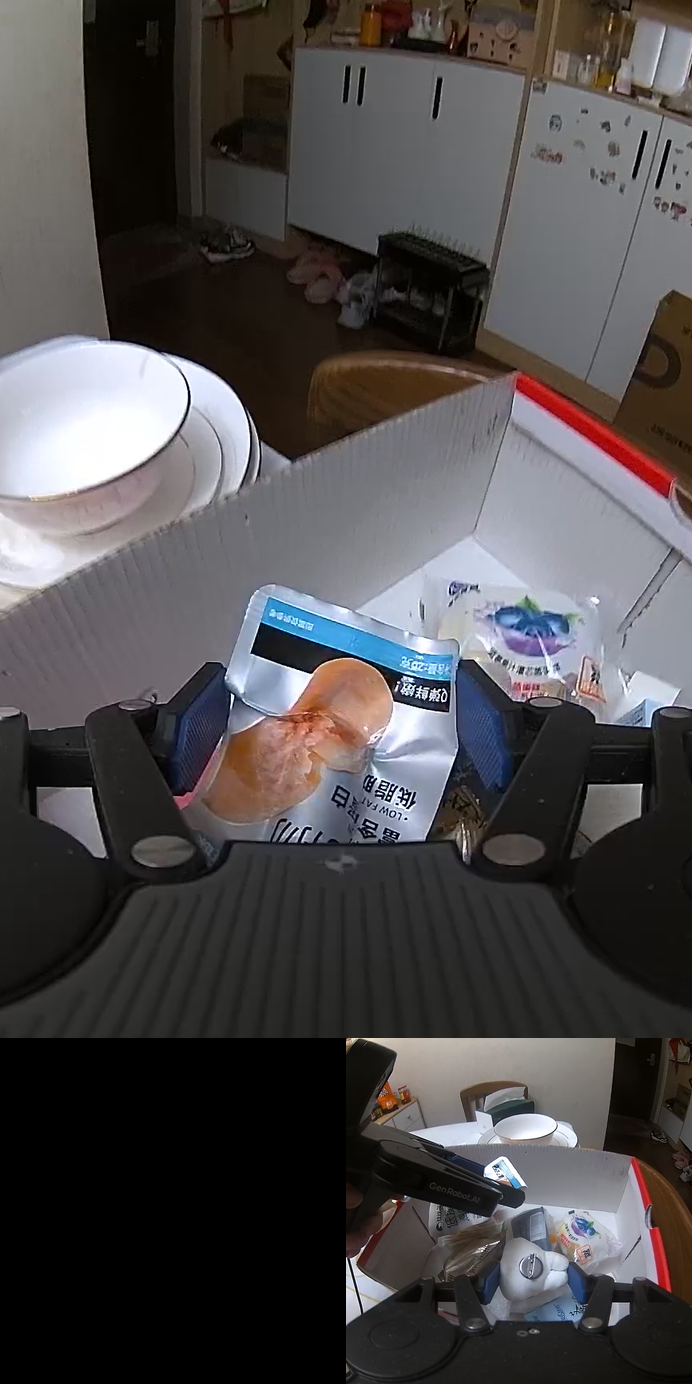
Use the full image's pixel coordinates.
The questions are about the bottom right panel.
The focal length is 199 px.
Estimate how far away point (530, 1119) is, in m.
0.37
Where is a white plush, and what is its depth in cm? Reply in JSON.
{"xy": [531, 1272], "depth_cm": 13.1}
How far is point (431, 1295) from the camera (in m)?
0.07
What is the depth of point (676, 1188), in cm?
148.2
